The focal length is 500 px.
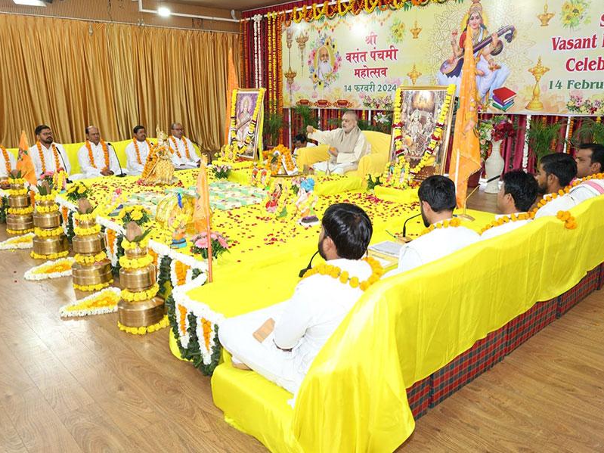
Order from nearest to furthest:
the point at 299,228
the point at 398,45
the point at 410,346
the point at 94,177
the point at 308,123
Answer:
the point at 410,346 → the point at 299,228 → the point at 94,177 → the point at 398,45 → the point at 308,123

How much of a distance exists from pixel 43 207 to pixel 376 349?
4.13 meters

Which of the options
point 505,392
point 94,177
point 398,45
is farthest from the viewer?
point 398,45

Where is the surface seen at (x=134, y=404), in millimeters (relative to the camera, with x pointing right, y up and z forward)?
(-881, -937, 2615)

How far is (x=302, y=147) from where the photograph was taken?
7560 millimetres

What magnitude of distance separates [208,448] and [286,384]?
495mm

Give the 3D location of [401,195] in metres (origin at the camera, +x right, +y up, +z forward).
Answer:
(1.11, 0.34, 5.58)

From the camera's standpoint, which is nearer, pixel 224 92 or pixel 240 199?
pixel 240 199

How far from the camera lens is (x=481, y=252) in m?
2.45

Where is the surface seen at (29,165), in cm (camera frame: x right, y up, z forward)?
(-309, 68, 558)

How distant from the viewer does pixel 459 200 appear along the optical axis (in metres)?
5.13

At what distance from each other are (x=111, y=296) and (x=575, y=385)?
3255 millimetres

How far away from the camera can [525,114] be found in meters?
7.48

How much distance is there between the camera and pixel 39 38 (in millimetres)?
9320

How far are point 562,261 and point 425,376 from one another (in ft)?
4.79

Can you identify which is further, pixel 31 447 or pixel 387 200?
pixel 387 200

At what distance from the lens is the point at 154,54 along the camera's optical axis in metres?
10.8

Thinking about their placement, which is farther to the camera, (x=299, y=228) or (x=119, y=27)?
(x=119, y=27)

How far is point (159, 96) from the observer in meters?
11.1

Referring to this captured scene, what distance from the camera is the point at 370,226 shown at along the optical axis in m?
2.16

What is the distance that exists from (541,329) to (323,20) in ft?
26.8

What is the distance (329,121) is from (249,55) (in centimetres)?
343

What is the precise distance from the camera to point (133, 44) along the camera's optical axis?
10.5 meters
